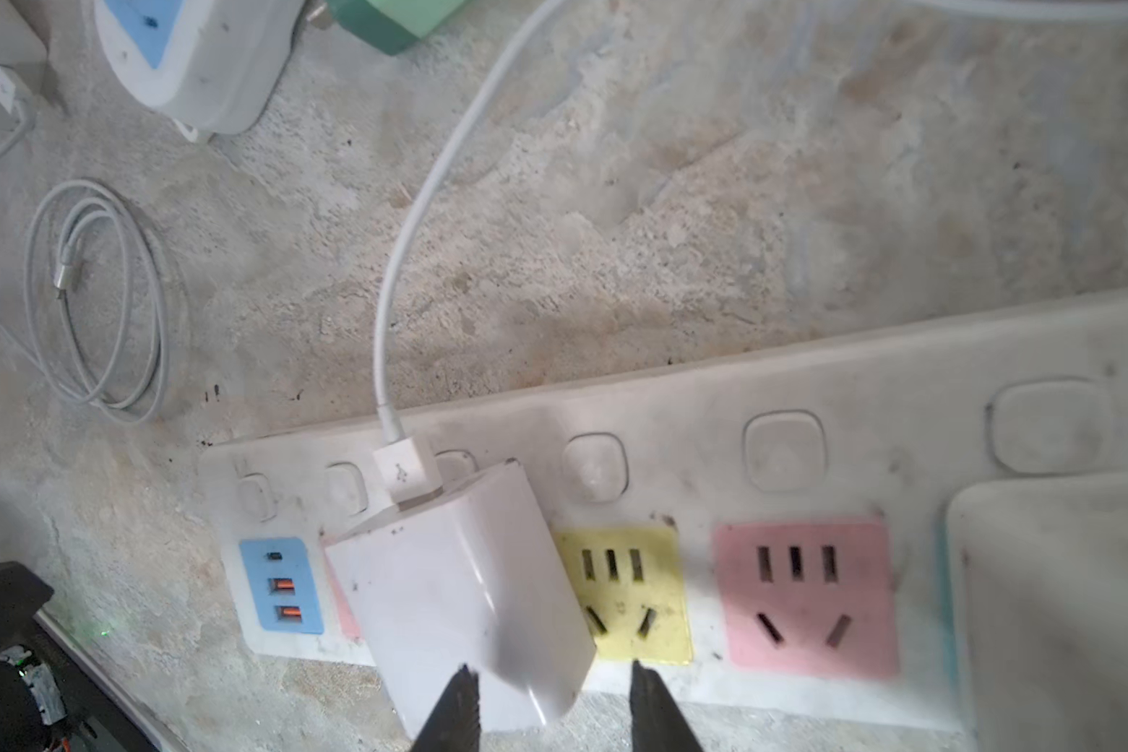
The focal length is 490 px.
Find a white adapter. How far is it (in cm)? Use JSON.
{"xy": [196, 16], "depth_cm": 15.3}
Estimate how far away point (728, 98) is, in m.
0.125
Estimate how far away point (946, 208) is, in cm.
11.1
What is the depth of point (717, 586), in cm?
11.7
